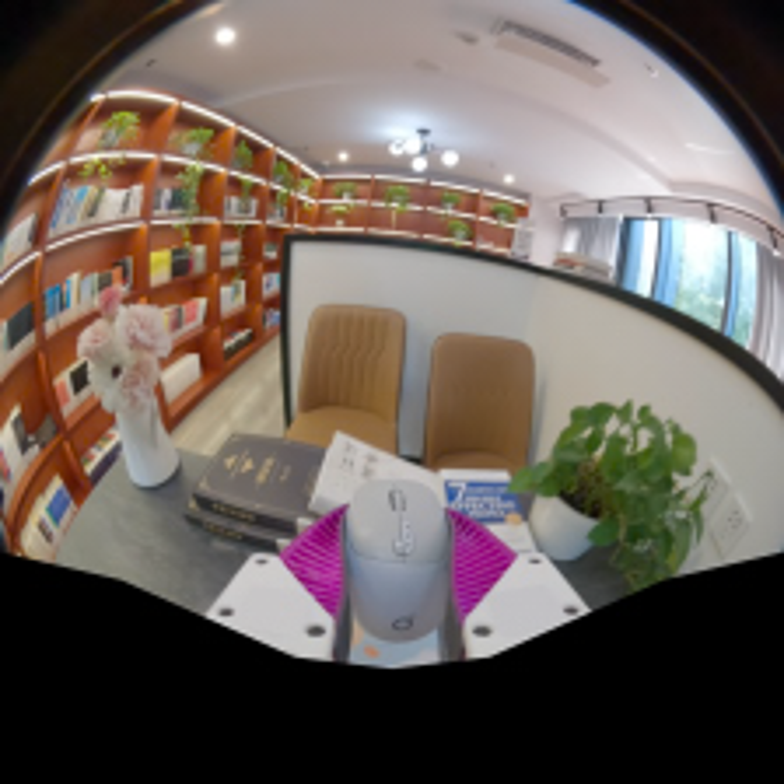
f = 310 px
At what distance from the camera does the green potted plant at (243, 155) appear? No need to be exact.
174 cm

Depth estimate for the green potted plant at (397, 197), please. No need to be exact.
383 cm

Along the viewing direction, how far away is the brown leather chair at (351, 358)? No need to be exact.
125 cm

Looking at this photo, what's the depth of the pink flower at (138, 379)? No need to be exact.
32 cm

